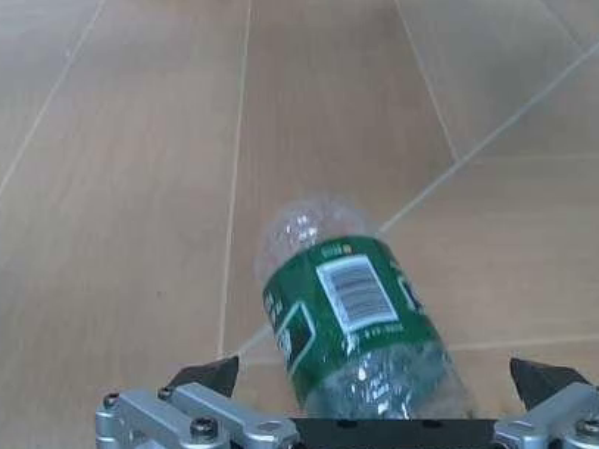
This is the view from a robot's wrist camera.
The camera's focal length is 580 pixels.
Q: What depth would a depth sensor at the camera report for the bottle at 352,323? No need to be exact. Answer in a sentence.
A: The depth is 0.20 m.
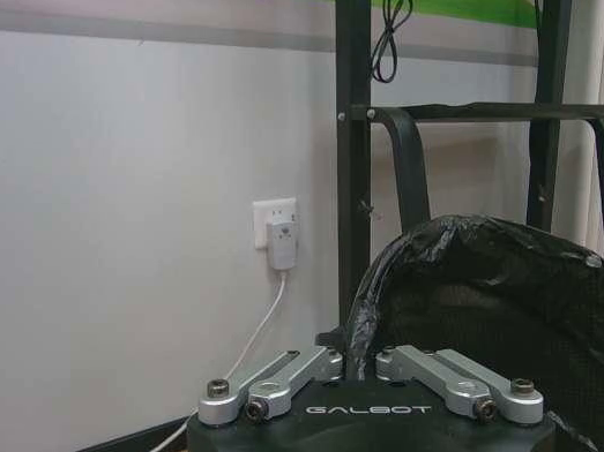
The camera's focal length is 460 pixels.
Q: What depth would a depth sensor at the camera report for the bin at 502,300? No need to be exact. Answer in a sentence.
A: The depth is 0.28 m.
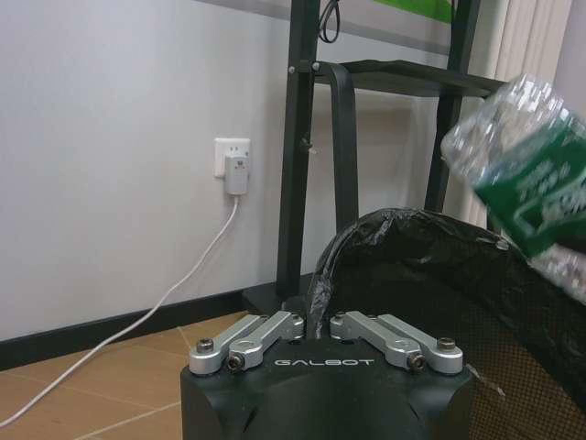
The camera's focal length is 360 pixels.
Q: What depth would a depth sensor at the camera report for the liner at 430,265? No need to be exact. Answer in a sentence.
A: The depth is 0.28 m.
